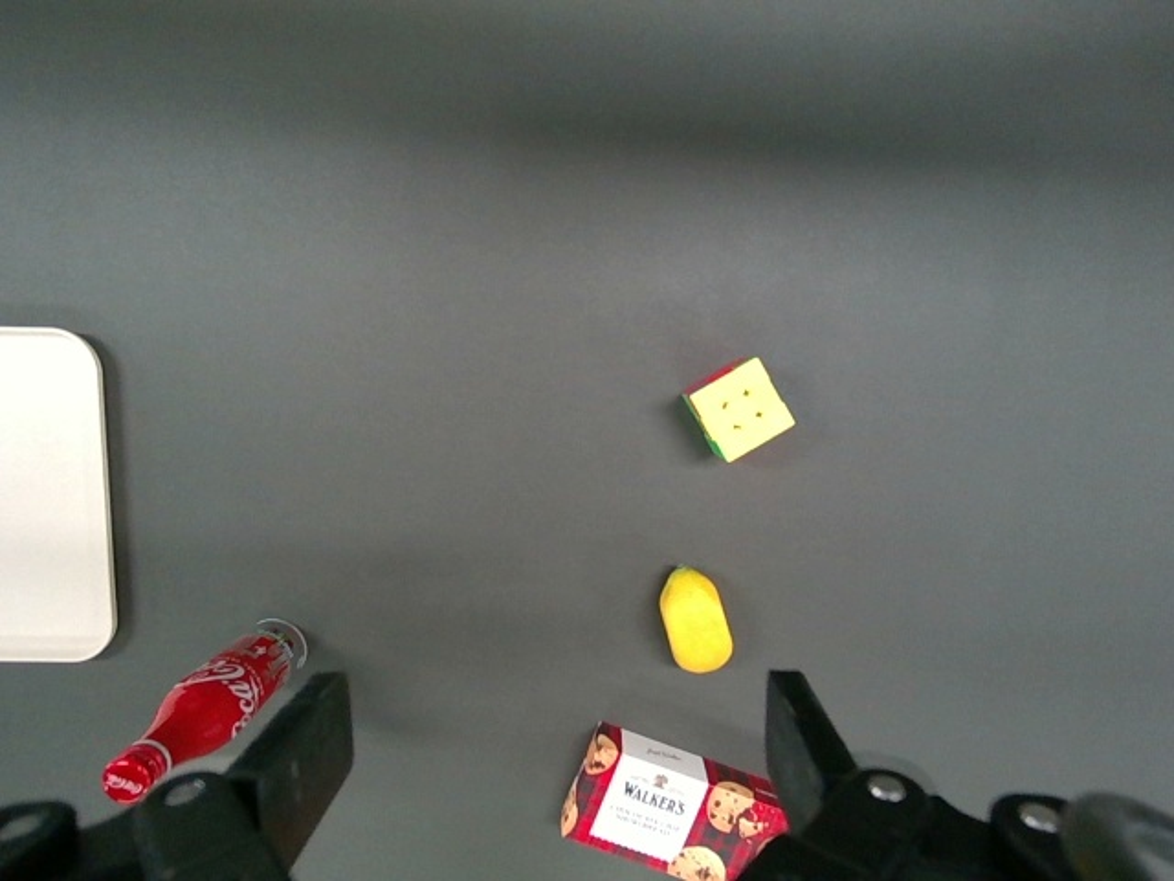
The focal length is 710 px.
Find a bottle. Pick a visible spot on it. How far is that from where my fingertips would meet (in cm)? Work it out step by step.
Where the fingertips would meet: at (551, 684), depth ≈ 15.5 cm
Bottle: at (206, 711), depth ≈ 45.4 cm
Forward = object depth − fingertip depth = 45.4 − 15.5 = 29.9 cm
Right of the fingertips ≈ -24.2 cm
Down from the fingertips ≈ 12.2 cm
Straight-line distance = √(forward² + right² + down²) = √(29.9² + (-24.2)² + 12.2²) = 40.4 cm
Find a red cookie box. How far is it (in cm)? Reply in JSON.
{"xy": [650, 802], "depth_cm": 55.1}
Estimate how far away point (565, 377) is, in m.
0.557
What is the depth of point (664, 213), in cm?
54.5
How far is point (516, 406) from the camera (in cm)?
55.8
